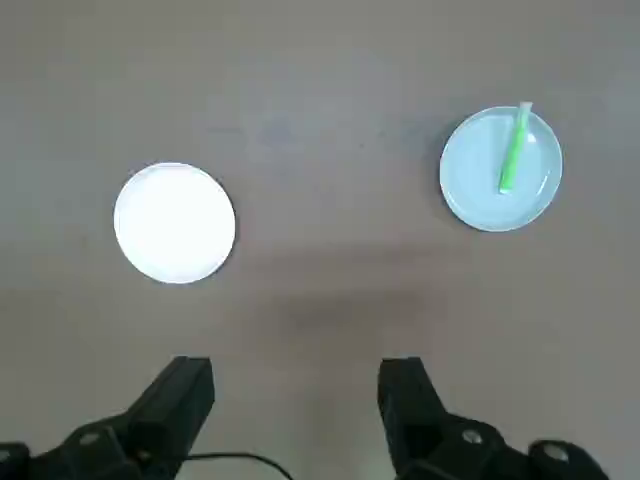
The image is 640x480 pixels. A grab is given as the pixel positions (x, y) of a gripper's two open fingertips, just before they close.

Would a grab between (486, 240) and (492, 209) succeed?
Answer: Yes

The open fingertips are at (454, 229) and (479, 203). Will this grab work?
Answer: Yes

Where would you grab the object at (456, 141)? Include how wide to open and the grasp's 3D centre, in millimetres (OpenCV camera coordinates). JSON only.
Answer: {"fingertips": [[492, 162], [529, 142]], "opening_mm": 62, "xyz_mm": [285, -139, 583]}

